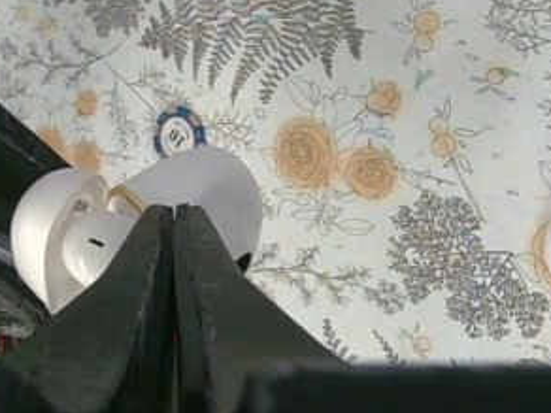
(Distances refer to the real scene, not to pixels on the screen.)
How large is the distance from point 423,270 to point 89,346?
1.173 feet

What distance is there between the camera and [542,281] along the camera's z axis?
0.40 meters

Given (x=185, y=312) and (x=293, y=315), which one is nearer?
(x=185, y=312)

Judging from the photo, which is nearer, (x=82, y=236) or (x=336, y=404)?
(x=336, y=404)

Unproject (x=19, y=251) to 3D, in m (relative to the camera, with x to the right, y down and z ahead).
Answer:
(-0.052, 0.009, 0.163)

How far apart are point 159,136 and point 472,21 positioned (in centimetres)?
20.9

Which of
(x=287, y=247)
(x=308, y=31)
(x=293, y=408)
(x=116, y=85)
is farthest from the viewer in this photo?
(x=116, y=85)

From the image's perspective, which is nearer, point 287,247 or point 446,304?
point 446,304

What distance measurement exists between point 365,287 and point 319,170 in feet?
0.22

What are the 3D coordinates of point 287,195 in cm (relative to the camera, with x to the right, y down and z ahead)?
(0.6, -0.7, 46.6)

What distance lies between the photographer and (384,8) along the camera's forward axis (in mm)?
416

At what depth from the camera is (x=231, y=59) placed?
47.4cm

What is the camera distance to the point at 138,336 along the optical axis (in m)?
0.09

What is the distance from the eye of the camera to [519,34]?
0.38m

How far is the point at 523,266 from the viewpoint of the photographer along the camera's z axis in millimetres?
400

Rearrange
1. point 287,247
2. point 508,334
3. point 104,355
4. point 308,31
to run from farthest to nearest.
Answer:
point 287,247
point 308,31
point 508,334
point 104,355

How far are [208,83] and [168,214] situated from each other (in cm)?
35.6

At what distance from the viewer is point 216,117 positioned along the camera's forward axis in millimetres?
486

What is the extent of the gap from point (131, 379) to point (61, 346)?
13 millimetres

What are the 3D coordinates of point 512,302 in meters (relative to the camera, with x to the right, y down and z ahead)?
(0.110, 0.044, 0.406)

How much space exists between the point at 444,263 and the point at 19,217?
29.4 cm

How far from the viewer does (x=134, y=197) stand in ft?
0.54

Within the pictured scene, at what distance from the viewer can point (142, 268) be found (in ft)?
0.36
